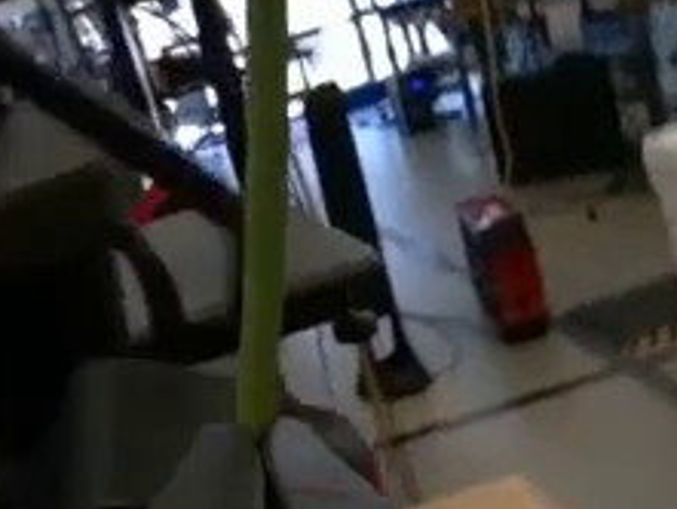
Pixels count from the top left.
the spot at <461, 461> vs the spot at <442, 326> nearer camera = spot at <461, 461>
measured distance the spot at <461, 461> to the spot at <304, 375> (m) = 0.83
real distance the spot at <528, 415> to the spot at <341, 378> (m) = 0.67
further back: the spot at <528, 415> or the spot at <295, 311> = spot at <528, 415>
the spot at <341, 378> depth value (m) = 3.29
